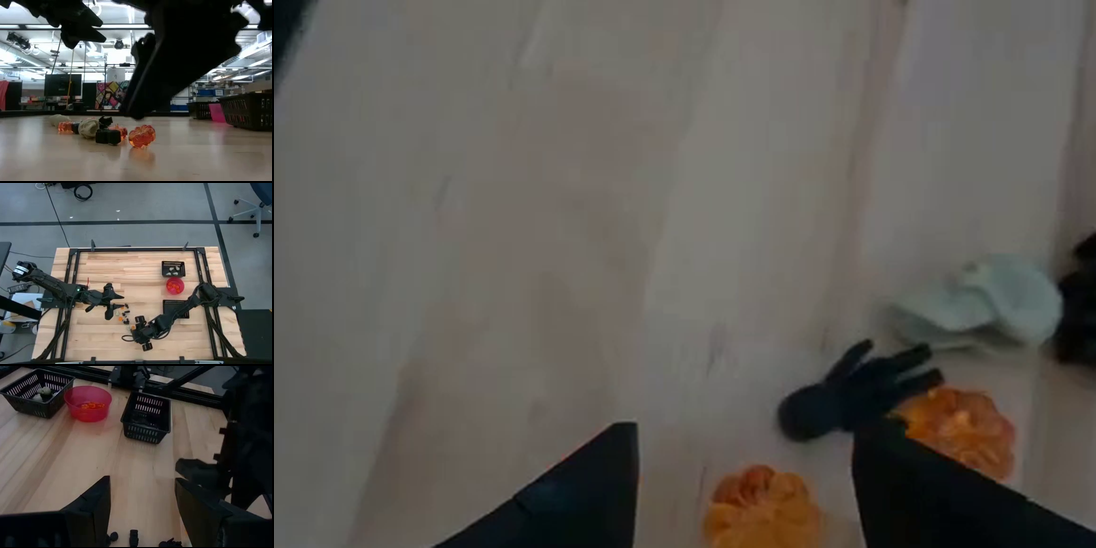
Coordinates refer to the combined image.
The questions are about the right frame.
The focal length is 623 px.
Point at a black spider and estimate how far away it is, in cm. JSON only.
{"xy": [856, 394], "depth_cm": 12.8}
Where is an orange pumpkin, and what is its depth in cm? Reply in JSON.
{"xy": [764, 524], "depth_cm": 12.2}
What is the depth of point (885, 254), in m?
0.14
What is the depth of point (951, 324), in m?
0.13
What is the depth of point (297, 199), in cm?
14.1
